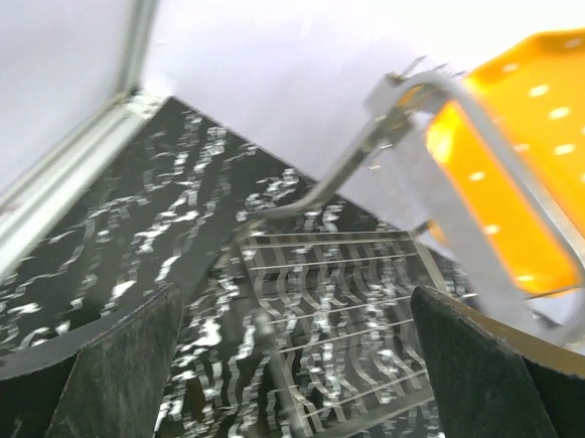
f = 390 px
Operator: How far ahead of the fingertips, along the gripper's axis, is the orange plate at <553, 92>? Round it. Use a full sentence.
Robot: The along-axis distance from the fingertips to the orange plate at <553, 92> works out to 0.20 m.
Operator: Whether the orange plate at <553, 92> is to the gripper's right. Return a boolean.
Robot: True
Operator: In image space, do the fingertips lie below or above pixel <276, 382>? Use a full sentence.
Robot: In the image, the fingertips are above pixel <276, 382>.
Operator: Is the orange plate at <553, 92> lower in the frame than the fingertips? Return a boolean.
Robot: False.
